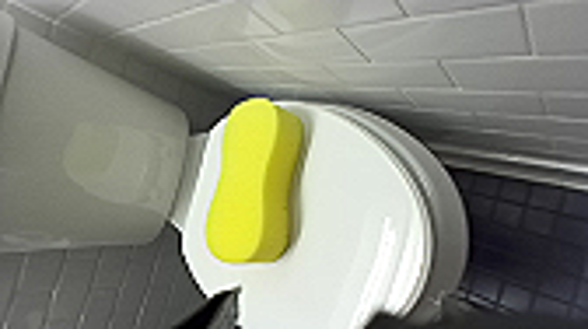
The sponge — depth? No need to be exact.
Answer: approximately 42 cm
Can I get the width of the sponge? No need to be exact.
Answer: approximately 10 cm
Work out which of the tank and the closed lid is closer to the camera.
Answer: the closed lid
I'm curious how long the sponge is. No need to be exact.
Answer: approximately 22 cm
